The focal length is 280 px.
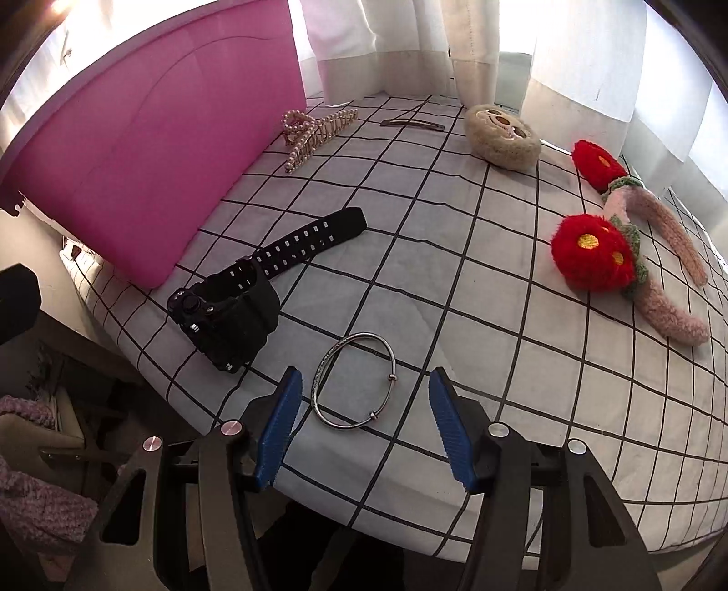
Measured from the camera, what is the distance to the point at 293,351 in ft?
0.512

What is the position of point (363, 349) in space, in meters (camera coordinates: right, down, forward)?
(-0.001, 0.022, 0.152)

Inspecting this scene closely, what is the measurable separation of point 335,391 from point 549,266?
159 millimetres

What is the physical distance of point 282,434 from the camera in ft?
0.277

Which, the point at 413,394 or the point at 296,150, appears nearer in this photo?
the point at 413,394

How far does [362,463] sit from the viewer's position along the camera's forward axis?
0.410ft

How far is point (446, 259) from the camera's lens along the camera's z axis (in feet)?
0.557

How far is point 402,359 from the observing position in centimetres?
14.7

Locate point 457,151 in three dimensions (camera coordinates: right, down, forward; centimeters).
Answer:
(8.6, -14.8, 22.0)

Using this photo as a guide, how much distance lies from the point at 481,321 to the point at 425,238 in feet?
0.217

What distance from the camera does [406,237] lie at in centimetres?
18.0

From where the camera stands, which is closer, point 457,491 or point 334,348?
point 457,491

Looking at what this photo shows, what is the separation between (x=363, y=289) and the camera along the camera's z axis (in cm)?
16.8

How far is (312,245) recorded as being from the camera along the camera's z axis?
18.1cm

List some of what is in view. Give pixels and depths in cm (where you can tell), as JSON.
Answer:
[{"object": "black watch", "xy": [237, 304], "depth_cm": 12.0}, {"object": "silver bangle", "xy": [352, 380]}, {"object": "checked worktop", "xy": [454, 273], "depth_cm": 16.5}]

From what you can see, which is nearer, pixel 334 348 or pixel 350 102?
pixel 334 348

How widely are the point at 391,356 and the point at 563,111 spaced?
0.944 ft
